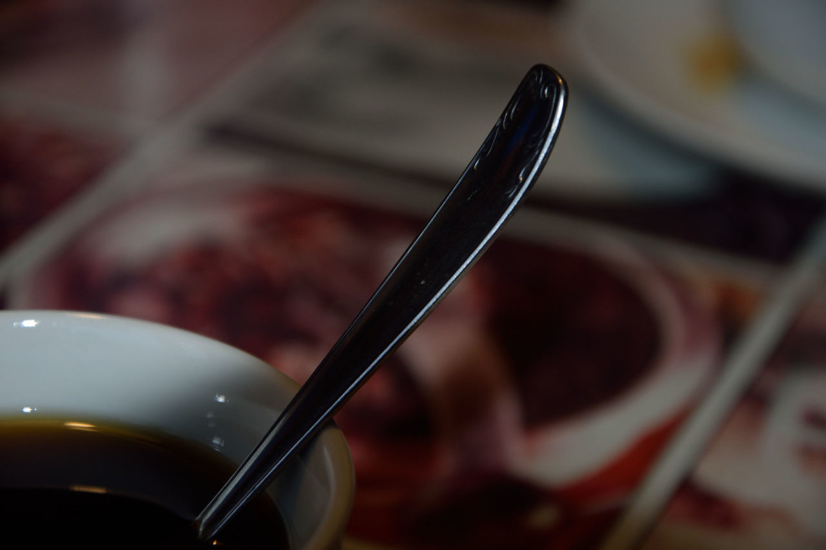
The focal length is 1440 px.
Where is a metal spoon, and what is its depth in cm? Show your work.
Pixel: (412, 283)
Endpoints: (207, 538), (564, 85)
Apparent size = √((564 - 207)² + (538 - 85)²) = 577 px
Real size ≈ 8.5 cm
Distance = focal length × real size / apparent size = 1440 × 8.5 / 577 = 21.2 cm
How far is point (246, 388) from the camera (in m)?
0.22
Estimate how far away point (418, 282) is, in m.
0.21
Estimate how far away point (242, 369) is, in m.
0.22
